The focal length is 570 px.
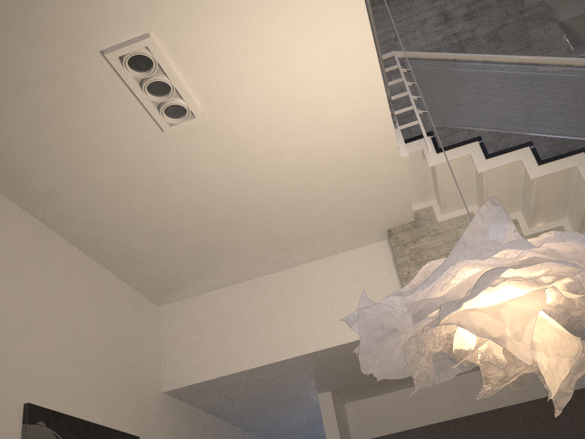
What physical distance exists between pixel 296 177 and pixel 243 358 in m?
1.74

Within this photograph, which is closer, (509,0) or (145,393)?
(145,393)

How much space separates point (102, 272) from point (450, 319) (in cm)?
346

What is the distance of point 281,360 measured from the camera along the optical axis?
473 centimetres

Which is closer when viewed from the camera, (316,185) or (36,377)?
(36,377)

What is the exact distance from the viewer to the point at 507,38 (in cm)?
545

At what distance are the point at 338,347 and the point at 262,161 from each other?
1784mm

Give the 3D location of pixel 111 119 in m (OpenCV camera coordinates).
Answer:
(-1.04, -0.57, 3.29)

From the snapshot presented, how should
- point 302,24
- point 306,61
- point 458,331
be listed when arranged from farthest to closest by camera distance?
point 306,61 > point 302,24 > point 458,331

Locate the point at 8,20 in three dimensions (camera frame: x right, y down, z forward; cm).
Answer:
(-131, -92, 268)

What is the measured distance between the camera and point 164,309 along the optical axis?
5325 millimetres

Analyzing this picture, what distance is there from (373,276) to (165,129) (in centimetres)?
230

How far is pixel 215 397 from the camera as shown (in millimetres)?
5284

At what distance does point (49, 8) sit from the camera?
2670 mm

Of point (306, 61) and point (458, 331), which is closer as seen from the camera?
point (458, 331)

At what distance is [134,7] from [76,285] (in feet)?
7.28

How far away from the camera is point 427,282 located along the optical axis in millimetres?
1587

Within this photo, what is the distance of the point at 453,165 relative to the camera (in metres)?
4.16

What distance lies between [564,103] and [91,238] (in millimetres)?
3496

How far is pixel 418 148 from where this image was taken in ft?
13.5

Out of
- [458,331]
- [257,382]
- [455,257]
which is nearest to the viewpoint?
[455,257]

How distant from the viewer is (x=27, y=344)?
3458mm

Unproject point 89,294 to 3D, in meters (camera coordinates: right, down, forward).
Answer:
(-1.52, 0.56, 4.29)
